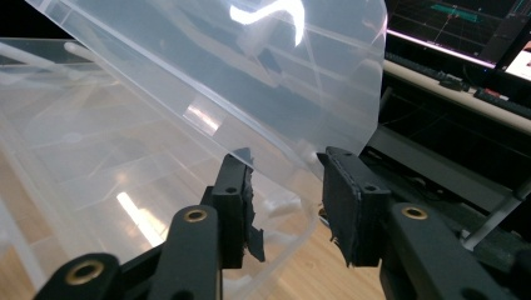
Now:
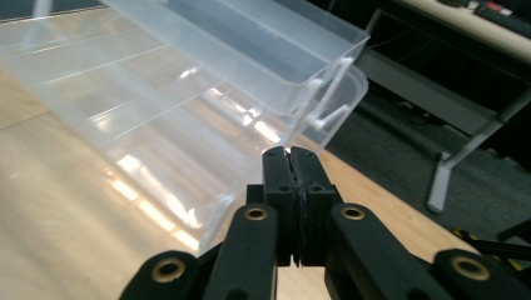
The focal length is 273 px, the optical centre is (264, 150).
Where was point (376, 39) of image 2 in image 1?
[386, 117]
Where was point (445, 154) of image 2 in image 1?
[465, 232]
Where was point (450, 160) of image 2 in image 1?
[471, 238]
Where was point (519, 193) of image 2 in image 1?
out of view
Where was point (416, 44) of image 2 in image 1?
[424, 123]
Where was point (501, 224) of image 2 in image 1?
out of view
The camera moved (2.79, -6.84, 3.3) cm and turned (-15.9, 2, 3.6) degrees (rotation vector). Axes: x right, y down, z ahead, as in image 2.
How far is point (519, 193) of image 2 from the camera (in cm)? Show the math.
Same point in image 1: out of view, so can't triangulate
Depth by eye: about 157.6 cm
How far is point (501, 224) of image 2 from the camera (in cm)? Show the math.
Same point in image 1: out of view, so can't triangulate
Depth by eye: about 137.4 cm
